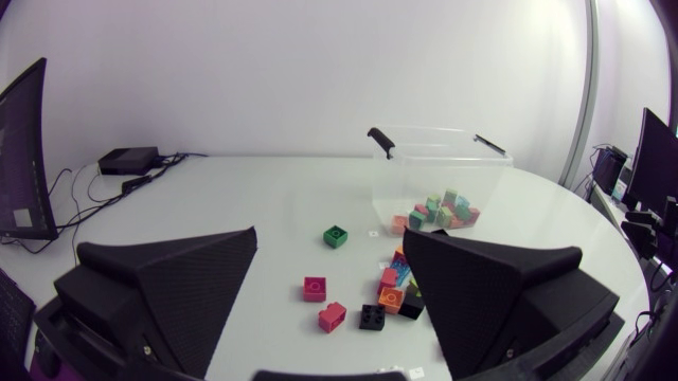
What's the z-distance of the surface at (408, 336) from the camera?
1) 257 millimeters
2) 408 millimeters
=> 1
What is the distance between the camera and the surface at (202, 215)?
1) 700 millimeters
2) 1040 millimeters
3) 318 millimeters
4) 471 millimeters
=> 4
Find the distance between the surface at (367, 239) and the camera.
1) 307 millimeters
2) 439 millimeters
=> 2
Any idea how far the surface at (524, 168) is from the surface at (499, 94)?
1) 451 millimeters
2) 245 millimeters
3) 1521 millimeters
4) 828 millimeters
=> 1
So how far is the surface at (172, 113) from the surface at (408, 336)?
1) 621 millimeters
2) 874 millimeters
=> 2
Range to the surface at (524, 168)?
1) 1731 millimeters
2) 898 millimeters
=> 2
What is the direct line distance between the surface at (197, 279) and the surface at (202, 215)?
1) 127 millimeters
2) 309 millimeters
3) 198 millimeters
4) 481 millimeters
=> 4
